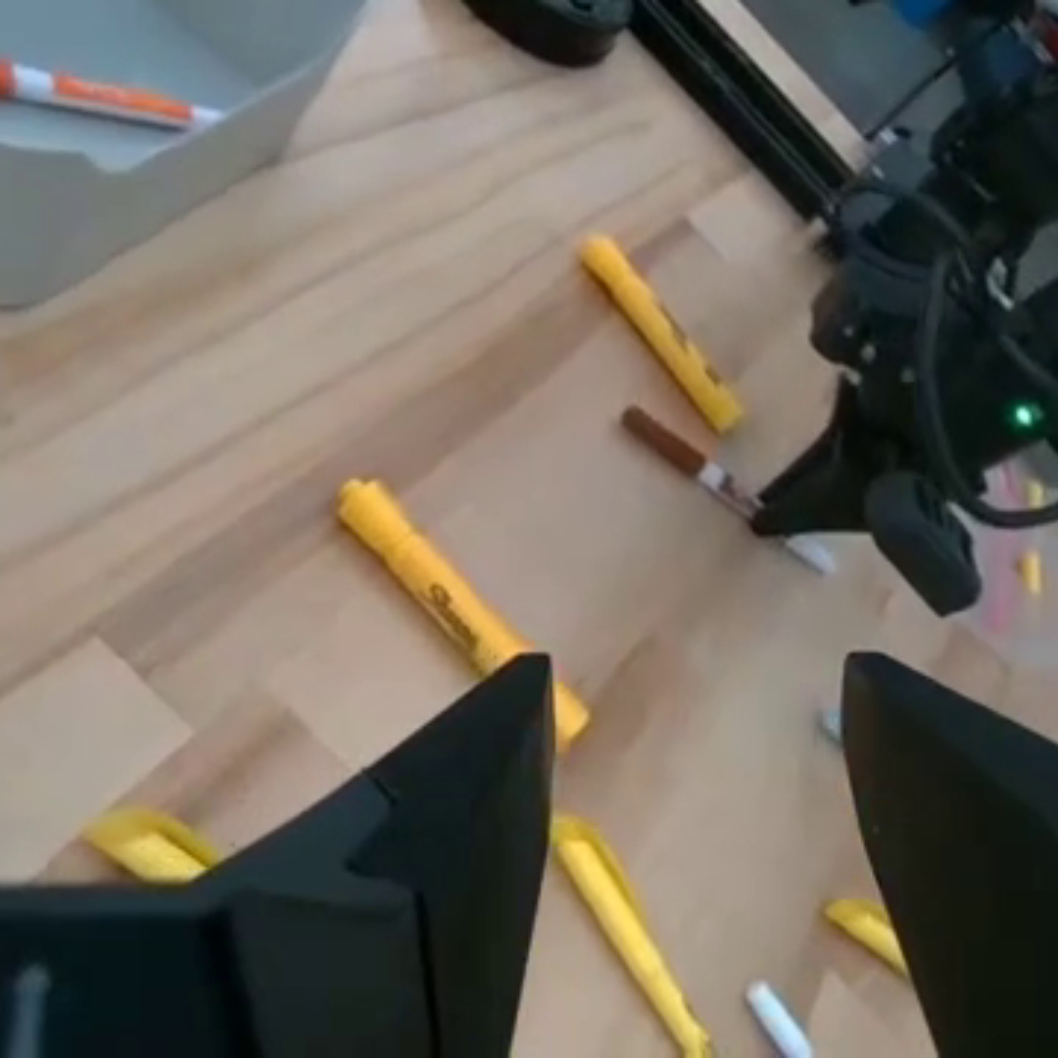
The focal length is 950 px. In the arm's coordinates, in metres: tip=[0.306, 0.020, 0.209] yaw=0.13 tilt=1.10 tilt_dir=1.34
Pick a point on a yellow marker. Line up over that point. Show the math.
Yellow marker: at (712, 398)
Going straight down, the gripper lands at: (198, 1006)
Offset right in the picture ≈ 0.169 m
Offset up in the picture ≈ 0.295 m
Picture right, in the arm's axes = (cos(yaw), sin(yaw)) = (cos(0.13), sin(0.13)) = (0.992, 0.130)
Picture up, in the arm's axes = (-sin(yaw), cos(yaw)) = (-0.130, 0.992)
Move = offset right · picture right + offset up · picture up = 0.169 · (0.992, 0.130) + 0.295 · (-0.130, 0.992) = (0.129, 0.315) m
Goal = tip + move = (0.306, 0.020) + (0.129, 0.315) = (0.435, 0.335) m
Length of the move = √(0.129² + 0.315²) = 0.340 m
Lined up before moving (within 0.02 m)? 0.340 ≥ 0.02, so no
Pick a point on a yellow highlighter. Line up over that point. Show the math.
Yellow highlighter: at (583, 850)
Going straight down, the gripper lands at: (198, 1006)
Offset right in the picture ≈ 0.111 m
Offset up in the picture ≈ 0.059 m
Picture right, in the arm's axes = (cos(yaw), sin(yaw)) = (cos(0.13), sin(0.13)) = (0.992, 0.130)
Picture up, in the arm's axes = (-sin(yaw), cos(yaw)) = (-0.130, 0.992)
Move = offset right · picture right + offset up · picture up = 0.111 · (0.992, 0.130) + 0.059 · (-0.130, 0.992) = (0.102, 0.073) m
Goal = tip + move = (0.306, 0.020) + (0.102, 0.073) = (0.408, 0.093) m
Length of the move = √(0.102² + 0.073²) = 0.125 m
Lined up before moving (within 0.02 m)? 0.125 ≥ 0.02, so no
